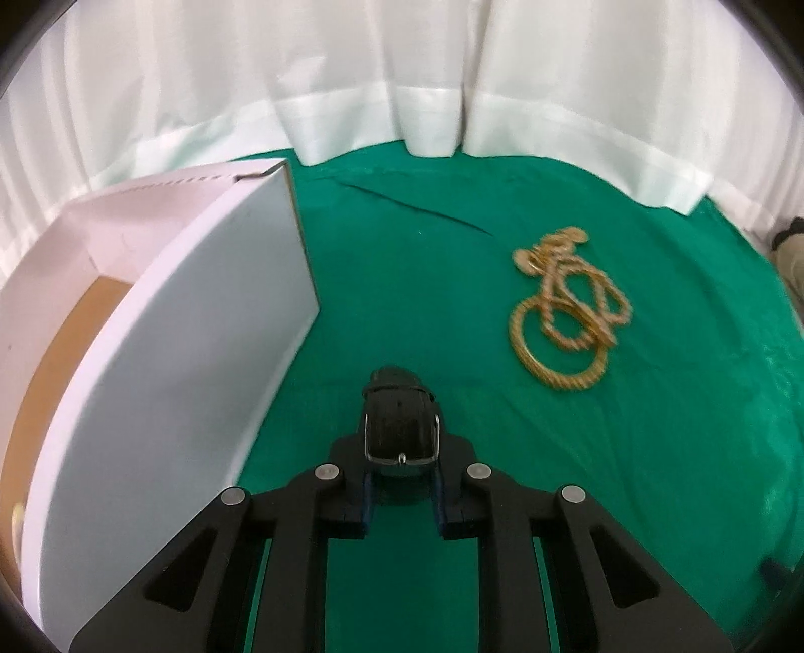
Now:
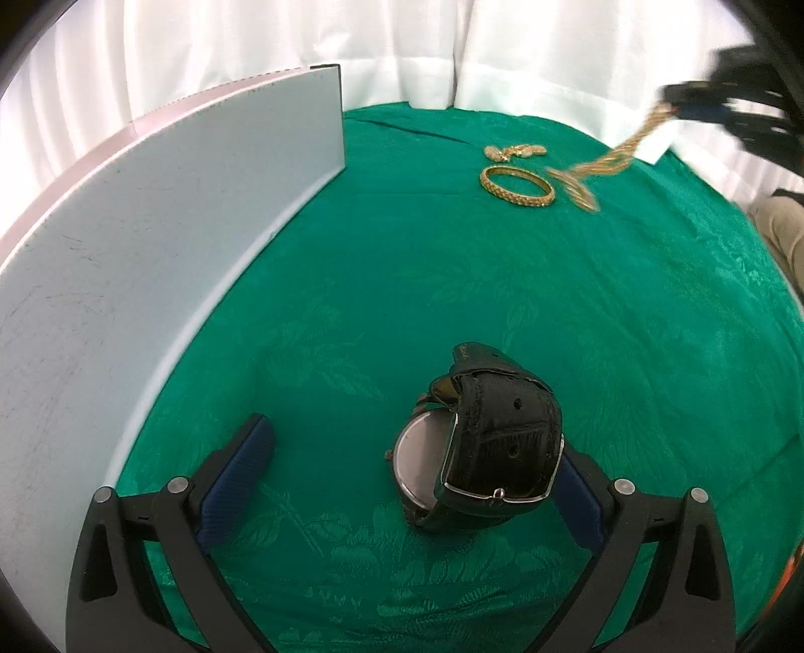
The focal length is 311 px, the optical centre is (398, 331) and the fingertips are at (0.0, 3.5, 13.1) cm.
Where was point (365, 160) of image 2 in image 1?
[348, 292]
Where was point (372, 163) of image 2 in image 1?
[359, 300]
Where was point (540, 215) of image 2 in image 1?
[587, 408]
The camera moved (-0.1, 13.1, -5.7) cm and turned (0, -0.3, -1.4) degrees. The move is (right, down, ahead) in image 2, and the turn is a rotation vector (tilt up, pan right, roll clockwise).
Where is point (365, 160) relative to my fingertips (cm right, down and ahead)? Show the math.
Same point in image 1: (348, 292)
Lens distortion: too large to triangulate
Depth by eye: about 25.4 cm
Right of the camera: about -3.1 cm
Down from the camera: about -15.7 cm
From the fingertips = (right, down, depth) - fingertips = (-3.1, -15.7, 25.4) - (0.0, 3.5, 13.1) = (-3.1, -19.2, 12.3) cm
Would closing now pinch that exact spot? no
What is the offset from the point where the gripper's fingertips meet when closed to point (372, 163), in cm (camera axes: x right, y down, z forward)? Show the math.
Same point in image 1: (359, 300)
Lens distortion: too large to triangulate
Depth by eye: about 24.9 cm
Right of the camera: about -2.3 cm
Down from the camera: about -15.1 cm
From the fingertips = (right, down, depth) - fingertips = (-2.3, -15.1, 24.9) - (0.0, 3.5, 13.1) = (-2.3, -18.6, 11.8) cm
Would closing now pinch that exact spot? no
